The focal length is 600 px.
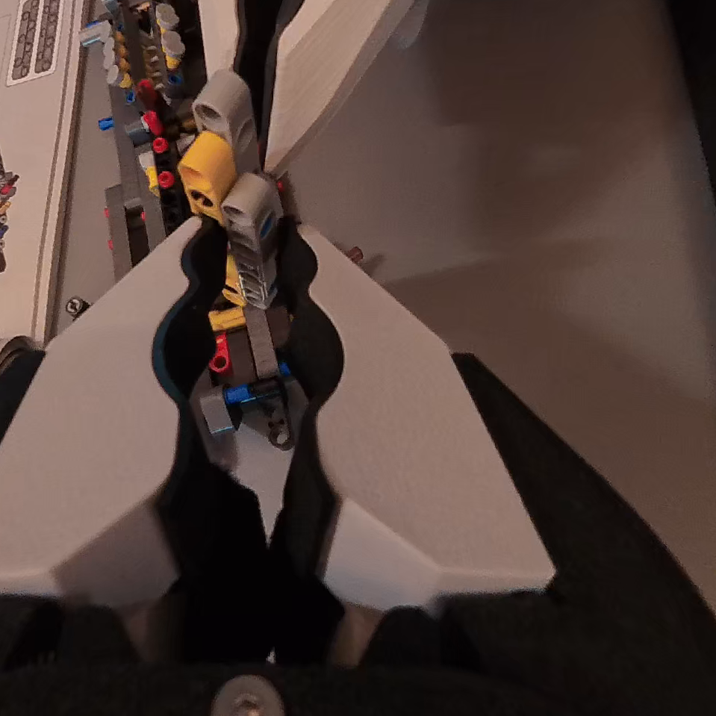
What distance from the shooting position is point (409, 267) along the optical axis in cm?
21.7

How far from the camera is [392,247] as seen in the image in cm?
22.0

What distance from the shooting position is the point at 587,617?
6.9cm

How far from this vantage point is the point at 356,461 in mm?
80

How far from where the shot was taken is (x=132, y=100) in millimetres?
222

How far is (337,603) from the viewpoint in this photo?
19.3 centimetres

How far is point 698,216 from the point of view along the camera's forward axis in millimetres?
205

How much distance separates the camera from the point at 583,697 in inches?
2.45

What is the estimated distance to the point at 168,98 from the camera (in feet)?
0.744
